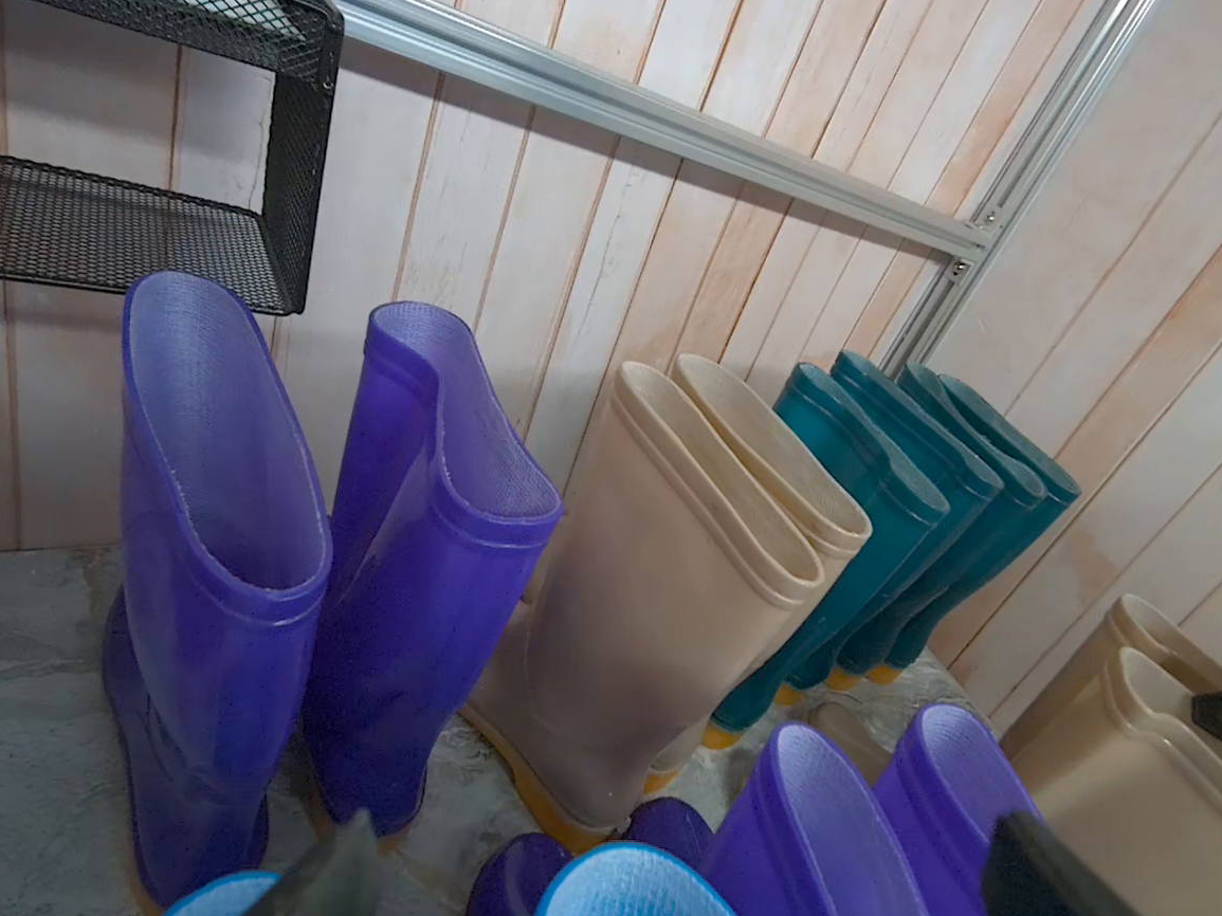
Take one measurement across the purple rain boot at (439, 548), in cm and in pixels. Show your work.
True size ≈ 26.3 cm
Edges: (384, 837), (478, 352)
Apparent size = √((478 - 384)² + (837 - 352)²) = 494 px
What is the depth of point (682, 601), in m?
0.358
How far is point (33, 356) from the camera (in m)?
0.431
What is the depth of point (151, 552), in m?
0.233
